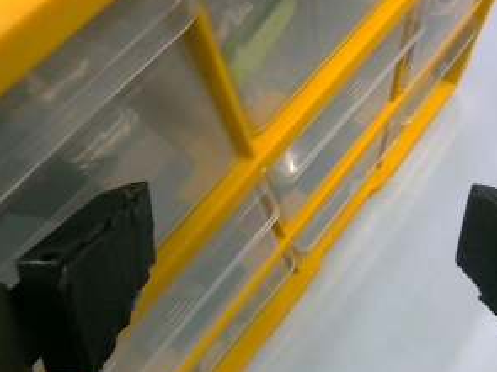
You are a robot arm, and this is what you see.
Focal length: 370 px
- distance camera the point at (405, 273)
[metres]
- Approx. 0.310 metres.
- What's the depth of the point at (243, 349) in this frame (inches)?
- Approx. 11.4 inches.
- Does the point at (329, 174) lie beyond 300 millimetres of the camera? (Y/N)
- N.
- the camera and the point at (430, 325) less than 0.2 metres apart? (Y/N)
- N.
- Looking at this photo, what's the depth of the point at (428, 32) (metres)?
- Approx. 0.222 metres.
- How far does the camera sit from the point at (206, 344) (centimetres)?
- Approx. 21.0 centimetres.
